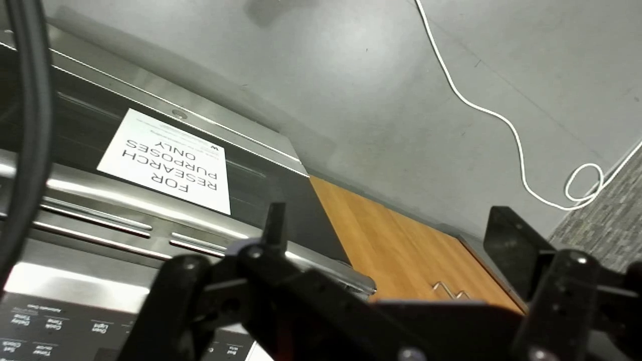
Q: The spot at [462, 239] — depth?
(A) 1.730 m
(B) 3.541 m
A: A
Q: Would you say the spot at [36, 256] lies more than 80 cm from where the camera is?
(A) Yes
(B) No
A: B
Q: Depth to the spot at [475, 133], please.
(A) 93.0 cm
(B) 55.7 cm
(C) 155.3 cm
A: C
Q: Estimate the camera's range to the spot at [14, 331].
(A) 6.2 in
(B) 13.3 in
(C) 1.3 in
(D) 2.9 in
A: B
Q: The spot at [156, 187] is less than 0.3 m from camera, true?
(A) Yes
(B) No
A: B
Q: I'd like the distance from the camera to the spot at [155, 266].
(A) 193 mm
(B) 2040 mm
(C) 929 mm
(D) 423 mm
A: D
